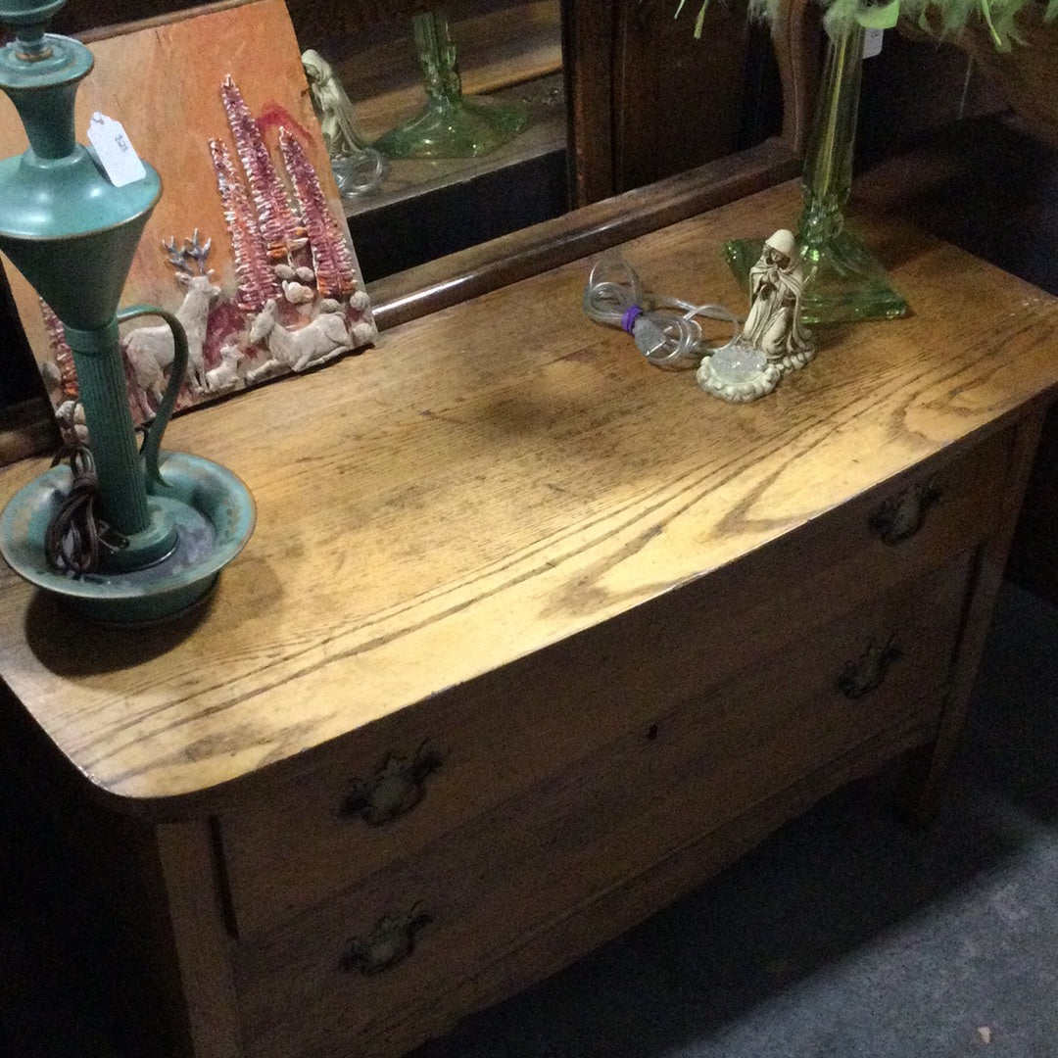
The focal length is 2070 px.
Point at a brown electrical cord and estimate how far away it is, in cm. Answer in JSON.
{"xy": [79, 519], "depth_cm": 154.0}
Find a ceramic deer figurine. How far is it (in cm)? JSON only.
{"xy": [160, 339], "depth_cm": 171.3}
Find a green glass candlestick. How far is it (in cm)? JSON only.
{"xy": [825, 204], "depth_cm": 187.6}
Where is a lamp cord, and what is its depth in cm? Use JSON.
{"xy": [650, 315], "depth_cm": 183.3}
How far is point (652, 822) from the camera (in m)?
1.89
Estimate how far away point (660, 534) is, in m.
1.64
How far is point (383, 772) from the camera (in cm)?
159.4
